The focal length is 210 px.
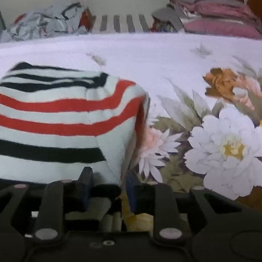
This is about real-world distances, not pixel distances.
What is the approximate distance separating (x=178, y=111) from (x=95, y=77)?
12.6cm

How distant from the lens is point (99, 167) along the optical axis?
0.544 ft

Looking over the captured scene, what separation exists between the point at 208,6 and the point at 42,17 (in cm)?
100.5

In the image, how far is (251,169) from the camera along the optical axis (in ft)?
0.715

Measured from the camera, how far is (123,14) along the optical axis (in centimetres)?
160.3

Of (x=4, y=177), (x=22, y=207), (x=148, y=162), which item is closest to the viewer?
(x=22, y=207)

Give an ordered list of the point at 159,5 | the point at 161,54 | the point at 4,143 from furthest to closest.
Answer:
the point at 159,5, the point at 161,54, the point at 4,143

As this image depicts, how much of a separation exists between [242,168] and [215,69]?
0.222 meters

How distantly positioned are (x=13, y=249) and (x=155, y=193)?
6.2cm

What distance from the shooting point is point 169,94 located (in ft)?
1.043

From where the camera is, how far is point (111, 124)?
21.9cm

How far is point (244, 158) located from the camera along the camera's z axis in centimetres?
23.0

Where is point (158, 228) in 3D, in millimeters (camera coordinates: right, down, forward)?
(9, 31, 62)

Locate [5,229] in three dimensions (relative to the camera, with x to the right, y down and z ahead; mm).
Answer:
(-38, 31, 52)

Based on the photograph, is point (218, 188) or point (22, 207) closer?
point (22, 207)

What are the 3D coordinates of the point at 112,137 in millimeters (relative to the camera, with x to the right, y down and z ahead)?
(-18, 6, 205)

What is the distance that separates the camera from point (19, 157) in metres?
0.169

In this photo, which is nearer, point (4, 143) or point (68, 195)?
point (68, 195)

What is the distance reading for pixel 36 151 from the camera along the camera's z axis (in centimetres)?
17.7

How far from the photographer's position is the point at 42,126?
212 mm

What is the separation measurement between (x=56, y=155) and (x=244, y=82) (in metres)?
0.340

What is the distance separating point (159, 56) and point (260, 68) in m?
0.226

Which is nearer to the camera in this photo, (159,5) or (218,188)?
(218,188)
